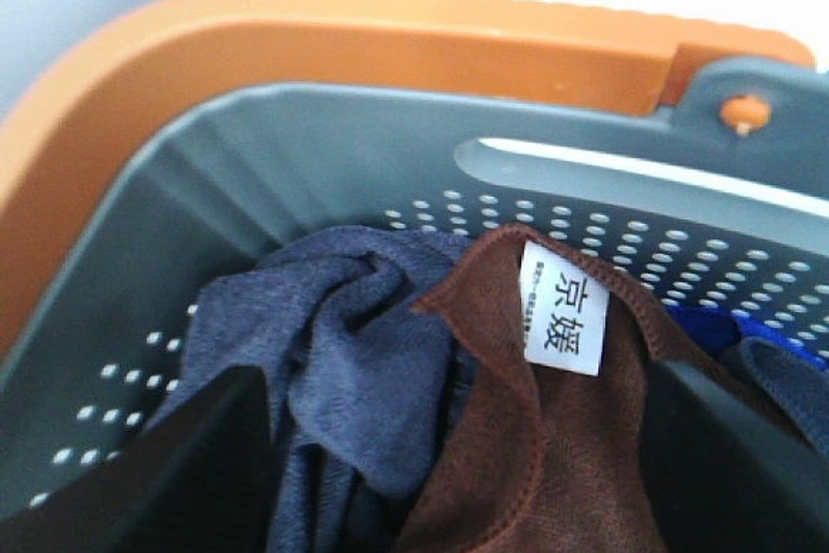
Hit the plush brown towel at x=570, y=468 sideways toward the nearest side edge of the frame. Which way is that, right or left?
right
If the image were mistakenly rotated a full 360 degrees, which side of centre would the plush brown towel at x=570, y=468 land on, right or left?
right
